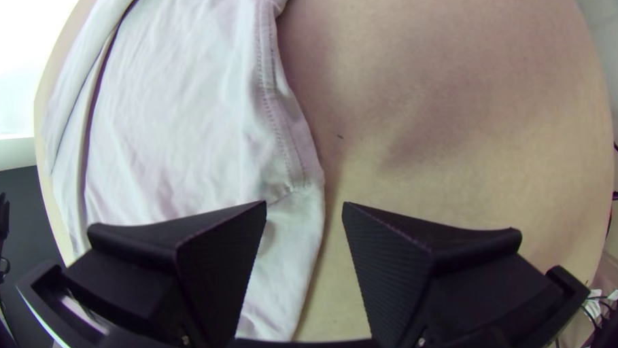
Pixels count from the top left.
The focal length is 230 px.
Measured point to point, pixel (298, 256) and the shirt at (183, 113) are 0.133 metres apart.
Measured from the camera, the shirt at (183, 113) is 0.154 metres away.
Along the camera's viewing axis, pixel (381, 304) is 0.069 metres out.
